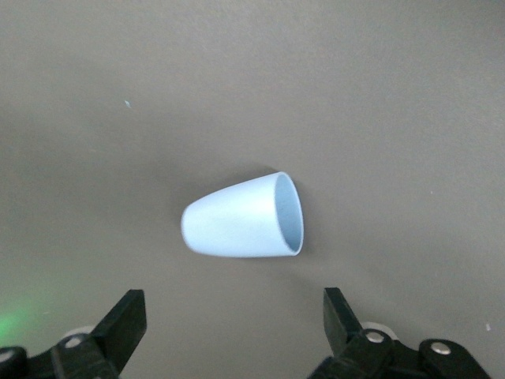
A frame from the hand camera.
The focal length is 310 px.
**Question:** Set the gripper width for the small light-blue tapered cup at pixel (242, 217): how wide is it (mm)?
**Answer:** 69 millimeters

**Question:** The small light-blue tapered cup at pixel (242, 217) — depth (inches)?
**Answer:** 10.3 inches

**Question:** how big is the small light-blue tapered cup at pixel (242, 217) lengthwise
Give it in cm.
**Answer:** 12.1 centimeters

